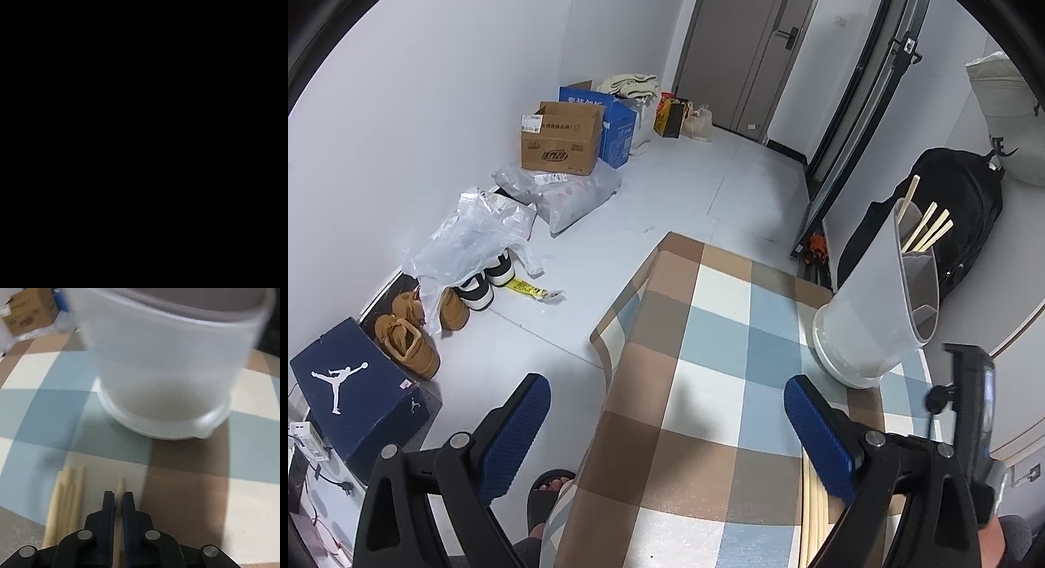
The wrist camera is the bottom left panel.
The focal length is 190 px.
| camera-to-holder near x=162, y=358 distance | 2.9 inches |
| lens-to-point x=267, y=404 distance | 6.2 inches |
| point x=253, y=383 distance to camera | 6.7 inches |
